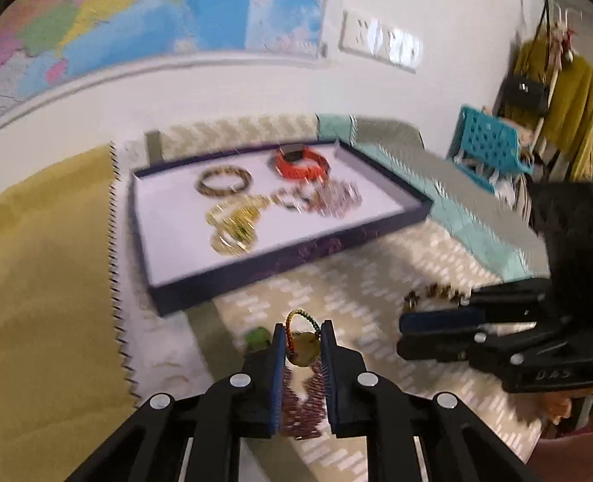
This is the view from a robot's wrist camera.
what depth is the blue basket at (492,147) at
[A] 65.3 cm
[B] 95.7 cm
A

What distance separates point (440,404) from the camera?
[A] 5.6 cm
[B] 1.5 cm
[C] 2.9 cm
A

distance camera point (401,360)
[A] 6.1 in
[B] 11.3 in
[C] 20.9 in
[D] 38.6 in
A

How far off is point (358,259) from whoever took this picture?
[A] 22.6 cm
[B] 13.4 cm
A

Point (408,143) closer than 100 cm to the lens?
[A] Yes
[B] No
A

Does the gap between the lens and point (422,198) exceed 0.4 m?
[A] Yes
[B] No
B

